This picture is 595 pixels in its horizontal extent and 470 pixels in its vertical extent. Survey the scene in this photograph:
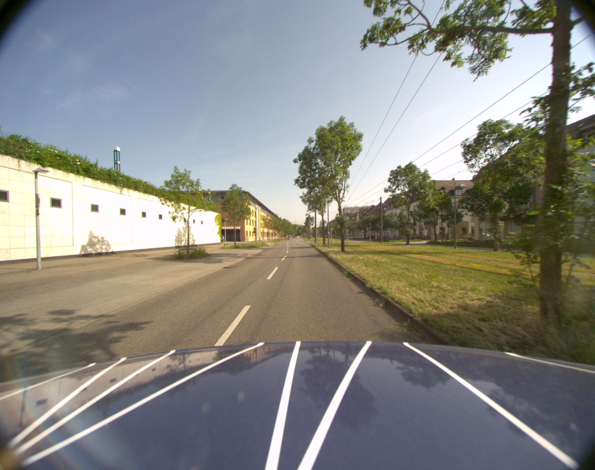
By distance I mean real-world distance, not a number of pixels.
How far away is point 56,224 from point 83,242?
195 centimetres

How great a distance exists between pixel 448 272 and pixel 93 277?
46.1 ft

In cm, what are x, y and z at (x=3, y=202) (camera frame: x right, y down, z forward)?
(-1508, -176, 1066)

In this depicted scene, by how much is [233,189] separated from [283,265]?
18737 mm

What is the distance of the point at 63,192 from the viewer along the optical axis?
13375 mm

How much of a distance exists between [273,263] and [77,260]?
42.2ft

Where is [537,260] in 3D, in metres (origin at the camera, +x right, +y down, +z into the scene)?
(2.69, 0.26, 2.35)

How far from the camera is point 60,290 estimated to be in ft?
21.9

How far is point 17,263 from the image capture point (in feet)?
36.4

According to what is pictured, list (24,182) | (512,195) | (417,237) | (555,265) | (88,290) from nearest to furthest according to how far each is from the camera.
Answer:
(555,265) < (88,290) < (24,182) < (512,195) < (417,237)

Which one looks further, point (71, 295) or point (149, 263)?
point (149, 263)

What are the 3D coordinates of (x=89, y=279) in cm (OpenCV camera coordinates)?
(-821, 167, 821)

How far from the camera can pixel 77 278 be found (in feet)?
27.6

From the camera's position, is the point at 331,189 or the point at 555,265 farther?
the point at 331,189

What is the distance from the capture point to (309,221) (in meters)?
67.8

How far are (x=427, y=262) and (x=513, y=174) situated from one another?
10.5 metres

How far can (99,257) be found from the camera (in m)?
15.6

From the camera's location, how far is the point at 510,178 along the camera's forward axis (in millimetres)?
14203

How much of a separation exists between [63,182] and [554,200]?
21.2m

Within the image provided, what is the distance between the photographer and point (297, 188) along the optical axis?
1517 centimetres

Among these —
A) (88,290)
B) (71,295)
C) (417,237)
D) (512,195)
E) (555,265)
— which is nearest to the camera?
(555,265)

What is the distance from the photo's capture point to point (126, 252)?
59.1 ft

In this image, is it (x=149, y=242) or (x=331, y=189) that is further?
(x=149, y=242)
